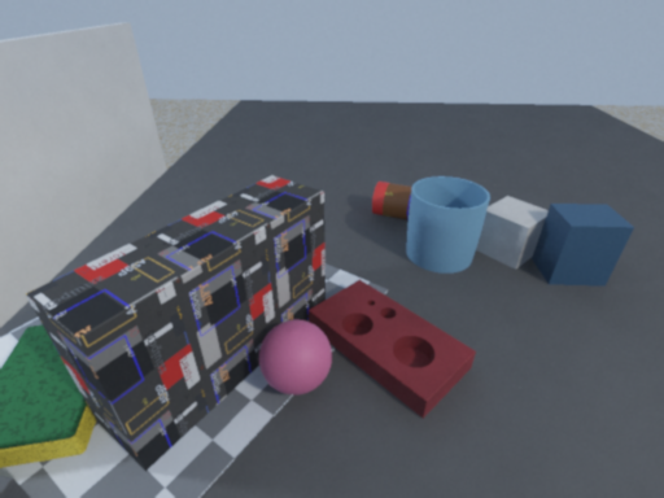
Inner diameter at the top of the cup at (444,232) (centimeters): 7.9 centimeters
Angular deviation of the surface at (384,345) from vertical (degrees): 90°
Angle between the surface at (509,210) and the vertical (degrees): 90°
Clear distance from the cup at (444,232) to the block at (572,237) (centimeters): 6.8 centimeters
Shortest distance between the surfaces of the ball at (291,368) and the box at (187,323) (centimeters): 0.7 centimeters
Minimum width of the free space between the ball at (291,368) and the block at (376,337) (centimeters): 1.9 centimeters
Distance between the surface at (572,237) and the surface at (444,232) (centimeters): 12.6 centimeters
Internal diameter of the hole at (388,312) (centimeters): 1.5 centimeters
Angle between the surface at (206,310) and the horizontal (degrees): 90°
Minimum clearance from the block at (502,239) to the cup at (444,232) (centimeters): 0.6 centimeters
